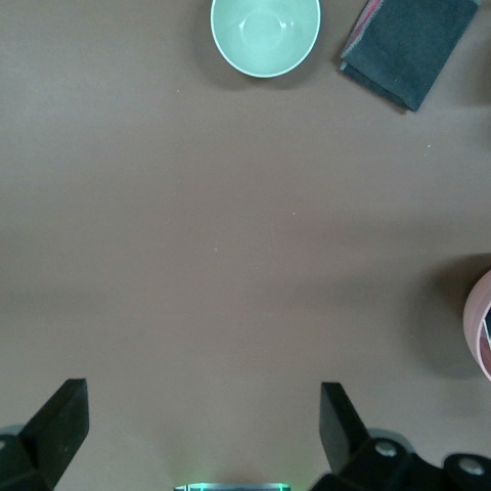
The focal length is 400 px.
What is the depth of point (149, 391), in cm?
61.6
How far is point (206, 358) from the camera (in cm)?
60.3
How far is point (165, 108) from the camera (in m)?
0.508
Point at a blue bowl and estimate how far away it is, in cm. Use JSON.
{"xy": [264, 38], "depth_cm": 47.9}
